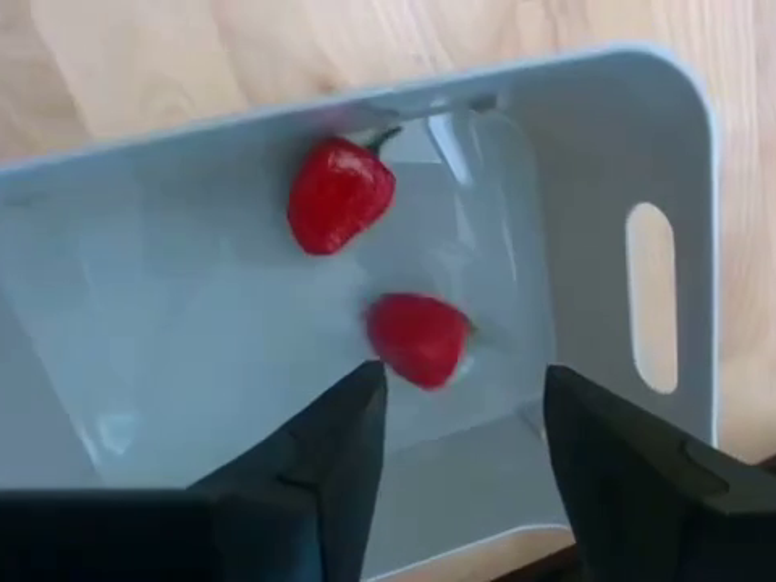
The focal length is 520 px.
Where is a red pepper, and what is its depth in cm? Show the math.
Pixel: (341, 196)
Opposite edges: (336, 251), (346, 142)
Span in the image = √((346 - 336)² + (251 - 142)²) = 109 px
Actual span ≈ 3.6 cm
Depth = focal length × actual span / span in the image = 520 × 3.6 / 109 = 17.2 cm
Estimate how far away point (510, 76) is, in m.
0.119
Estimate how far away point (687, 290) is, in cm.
13.3
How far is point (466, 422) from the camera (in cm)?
21.9
